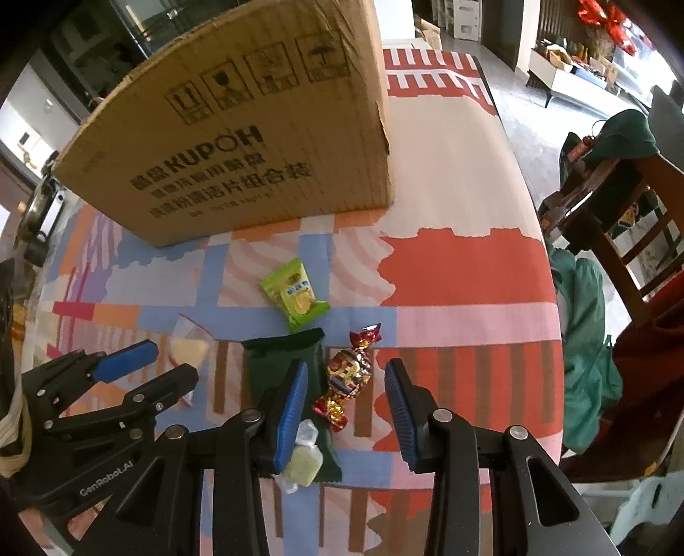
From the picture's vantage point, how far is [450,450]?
61 millimetres

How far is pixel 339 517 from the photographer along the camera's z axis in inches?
4.65

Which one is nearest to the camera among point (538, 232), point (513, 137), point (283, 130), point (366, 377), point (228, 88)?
point (228, 88)

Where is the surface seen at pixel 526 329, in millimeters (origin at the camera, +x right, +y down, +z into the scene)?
(110, 22, 133)

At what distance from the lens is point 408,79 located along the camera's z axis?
0.792ft

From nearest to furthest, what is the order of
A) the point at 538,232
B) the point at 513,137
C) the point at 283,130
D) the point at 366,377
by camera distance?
the point at 283,130 → the point at 366,377 → the point at 538,232 → the point at 513,137

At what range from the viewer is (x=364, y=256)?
169 millimetres

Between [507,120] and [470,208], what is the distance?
1639 mm

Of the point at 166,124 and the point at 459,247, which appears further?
the point at 459,247

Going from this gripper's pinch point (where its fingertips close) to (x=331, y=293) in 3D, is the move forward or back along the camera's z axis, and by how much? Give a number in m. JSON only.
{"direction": "forward", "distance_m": 0.036}

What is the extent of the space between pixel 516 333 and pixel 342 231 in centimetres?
13.2

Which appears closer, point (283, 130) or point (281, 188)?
point (283, 130)

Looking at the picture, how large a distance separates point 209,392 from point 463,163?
10.28 inches

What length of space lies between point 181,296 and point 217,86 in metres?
0.168

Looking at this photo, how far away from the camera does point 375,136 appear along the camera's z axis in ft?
0.370

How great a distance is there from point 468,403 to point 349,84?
0.168 metres

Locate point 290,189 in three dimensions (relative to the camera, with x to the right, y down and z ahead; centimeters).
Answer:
(-3.4, -6.6, 15.3)

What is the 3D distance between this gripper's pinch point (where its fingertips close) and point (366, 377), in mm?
11

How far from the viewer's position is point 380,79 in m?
0.084

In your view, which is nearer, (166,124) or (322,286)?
(166,124)

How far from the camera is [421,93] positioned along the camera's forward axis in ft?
0.736

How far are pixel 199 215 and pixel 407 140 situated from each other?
0.183 meters

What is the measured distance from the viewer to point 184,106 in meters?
0.080

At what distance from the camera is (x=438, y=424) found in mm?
73

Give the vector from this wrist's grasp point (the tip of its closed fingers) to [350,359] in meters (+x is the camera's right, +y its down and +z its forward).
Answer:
(0.001, -0.003, 0.005)

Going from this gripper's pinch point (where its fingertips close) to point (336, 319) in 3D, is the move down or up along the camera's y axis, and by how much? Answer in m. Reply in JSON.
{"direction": "up", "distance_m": 0.021}

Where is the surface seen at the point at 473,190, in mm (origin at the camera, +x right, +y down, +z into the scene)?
(96, -78, 171)
